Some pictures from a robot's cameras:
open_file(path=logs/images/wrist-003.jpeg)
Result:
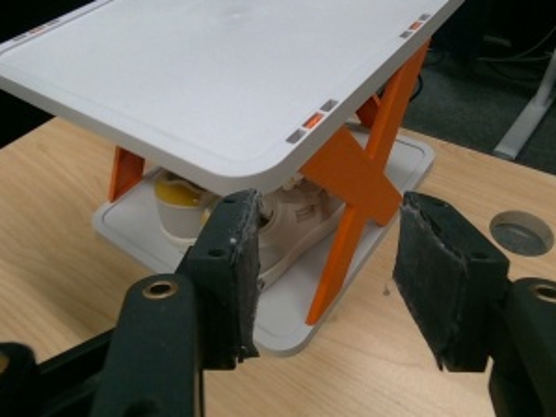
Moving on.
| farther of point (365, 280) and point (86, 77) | point (365, 280) |
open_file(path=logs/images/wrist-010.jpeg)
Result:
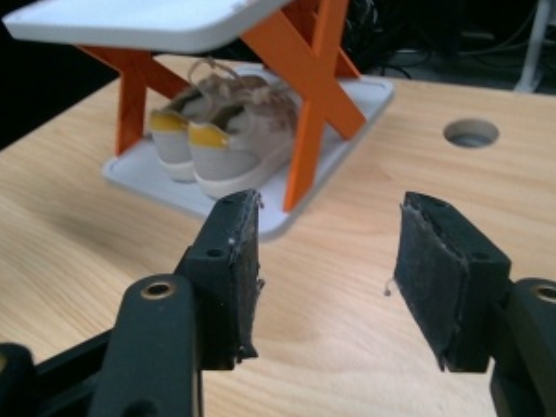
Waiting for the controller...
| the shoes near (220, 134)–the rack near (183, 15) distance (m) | 0.104 |
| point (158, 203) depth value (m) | 0.399 |
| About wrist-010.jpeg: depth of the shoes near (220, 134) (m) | 0.329 |
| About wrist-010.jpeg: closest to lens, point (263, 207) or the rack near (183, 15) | rack near (183, 15) |
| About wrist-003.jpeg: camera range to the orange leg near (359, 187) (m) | 0.247 |
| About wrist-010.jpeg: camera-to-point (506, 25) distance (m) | 1.711 |
